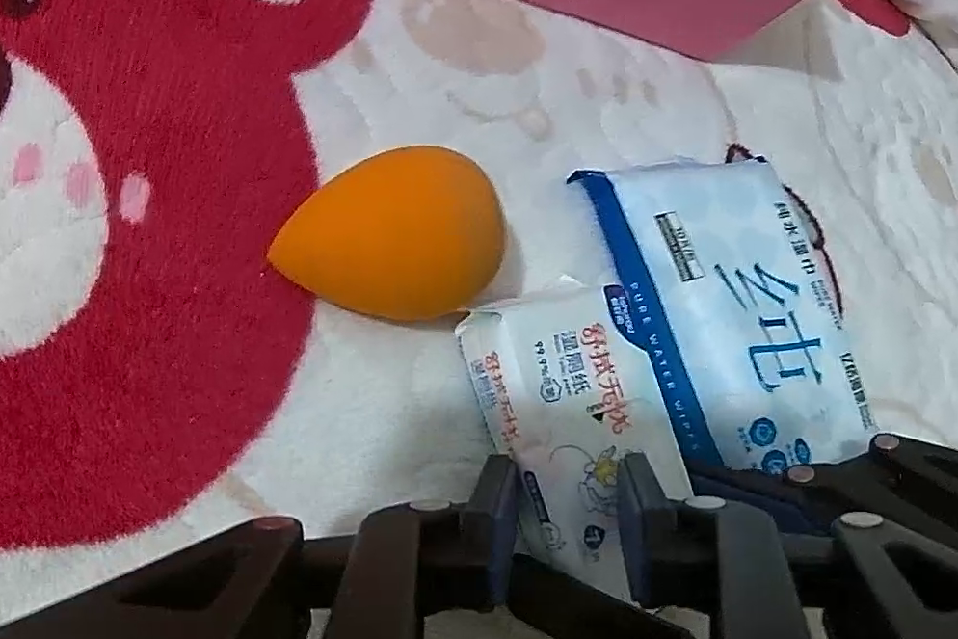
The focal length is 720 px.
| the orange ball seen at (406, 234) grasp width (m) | 0.05 |
